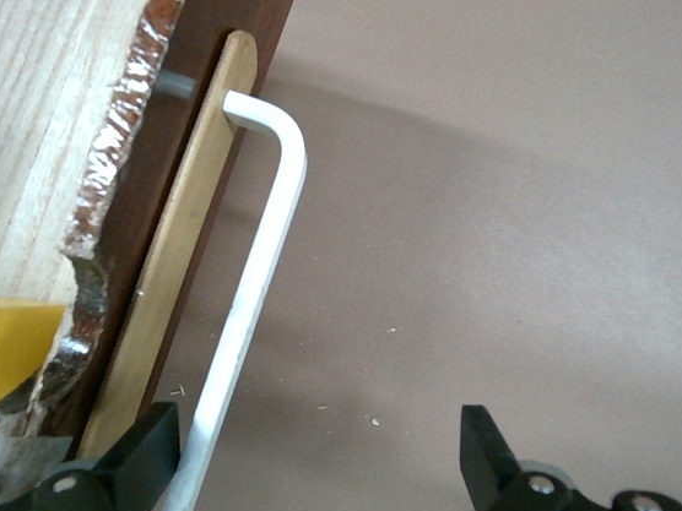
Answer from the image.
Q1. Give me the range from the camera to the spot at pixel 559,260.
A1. 28.5 cm

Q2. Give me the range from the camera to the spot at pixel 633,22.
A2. 29.4 cm

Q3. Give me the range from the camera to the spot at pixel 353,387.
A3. 28.8 cm

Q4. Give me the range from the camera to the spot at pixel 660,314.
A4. 27.6 cm

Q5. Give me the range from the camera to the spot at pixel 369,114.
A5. 30.4 cm

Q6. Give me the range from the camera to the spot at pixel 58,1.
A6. 19.8 cm

